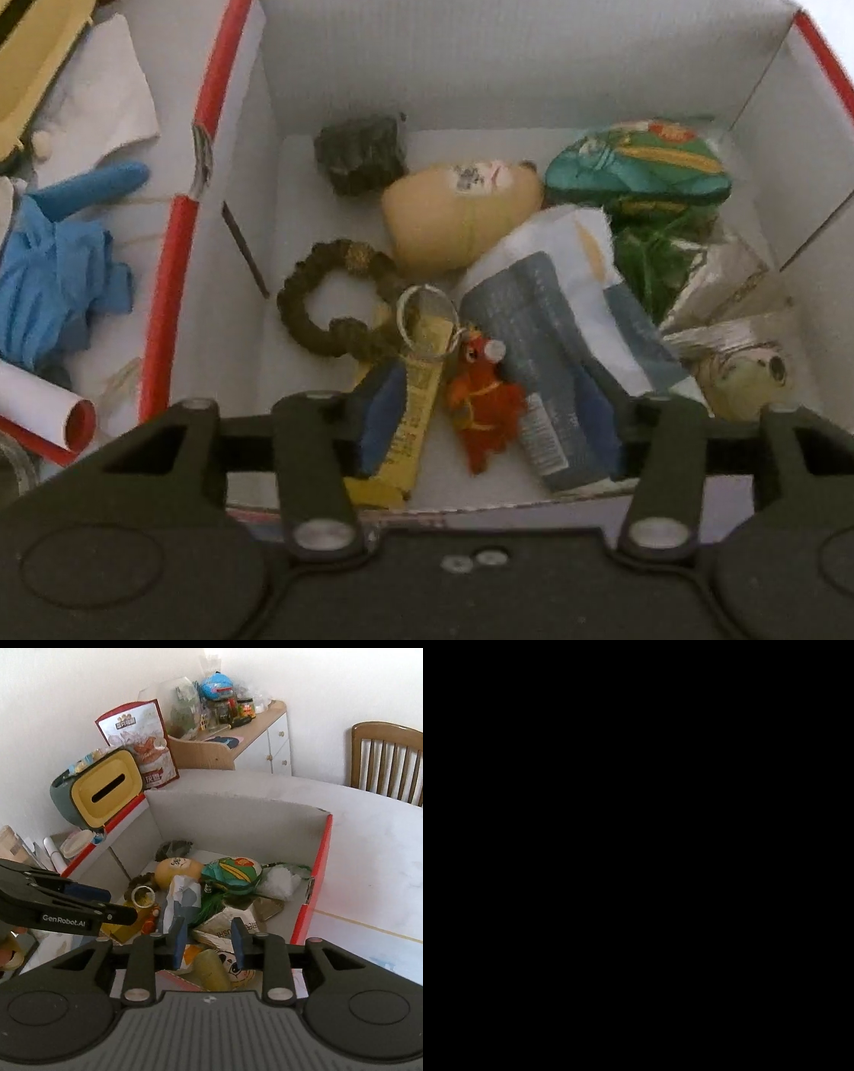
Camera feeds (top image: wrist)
[request] length the red figurine keychain at <488, 402> please
Roughly is fine.
[reply] 2 inches end to end.
[request] If I'm looking through this camera, how far away is the red figurine keychain at <488, 402>? Roughly is fine.
[reply] Close to 8 inches.
